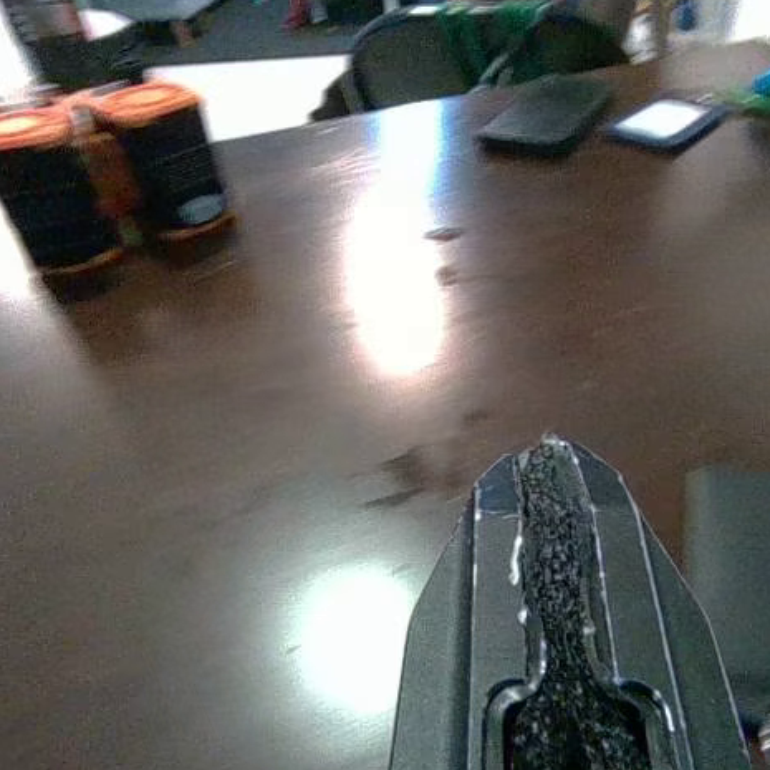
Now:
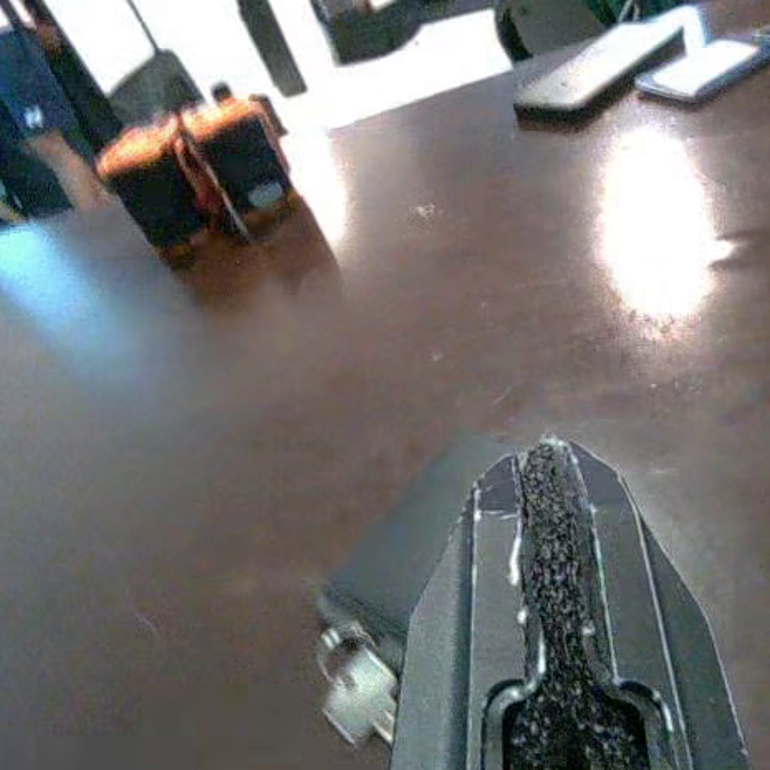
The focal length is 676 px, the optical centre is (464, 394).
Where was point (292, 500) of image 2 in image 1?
hidden
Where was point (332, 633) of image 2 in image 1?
hidden
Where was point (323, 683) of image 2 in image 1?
hidden
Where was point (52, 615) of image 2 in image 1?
[153, 741]
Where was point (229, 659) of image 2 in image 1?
hidden
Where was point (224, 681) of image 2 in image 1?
hidden
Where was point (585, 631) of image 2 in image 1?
on the gripper
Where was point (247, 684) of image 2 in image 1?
hidden
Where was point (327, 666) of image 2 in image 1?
hidden
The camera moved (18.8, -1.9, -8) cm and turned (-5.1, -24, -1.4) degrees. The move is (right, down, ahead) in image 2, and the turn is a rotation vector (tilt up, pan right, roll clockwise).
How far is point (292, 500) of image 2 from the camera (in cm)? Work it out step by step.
Match in image 1: hidden, so can't triangulate
Estimated depth ≈ 31.6 cm
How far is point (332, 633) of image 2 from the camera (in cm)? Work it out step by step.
Match in image 1: hidden, so can't triangulate
Estimated depth ≈ 25.2 cm
